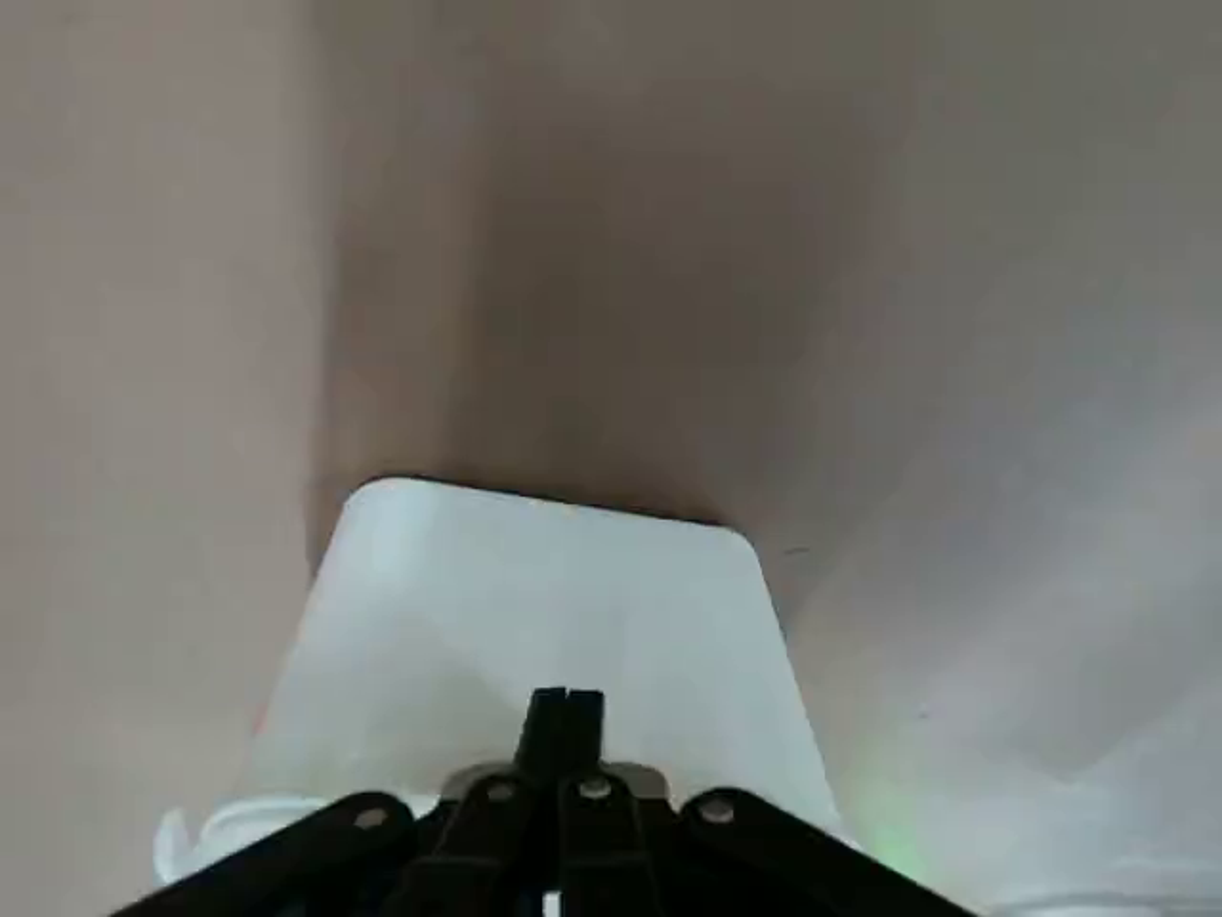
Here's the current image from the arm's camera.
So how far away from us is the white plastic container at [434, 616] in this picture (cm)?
18.2
